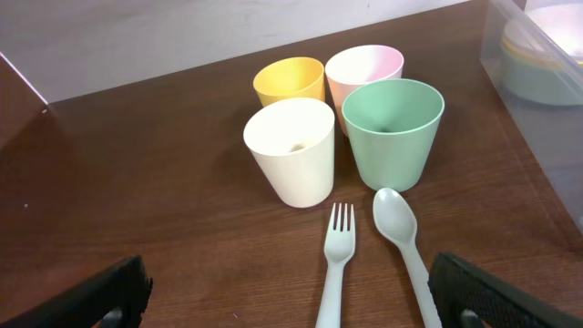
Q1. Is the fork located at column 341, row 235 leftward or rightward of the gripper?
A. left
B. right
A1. B.

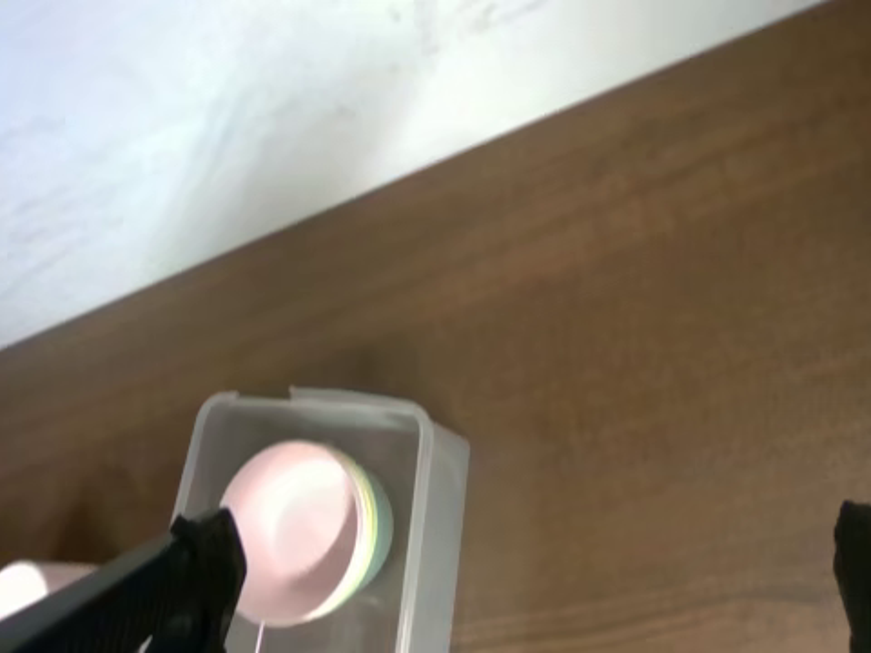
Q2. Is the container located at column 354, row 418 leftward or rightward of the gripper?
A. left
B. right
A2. A.

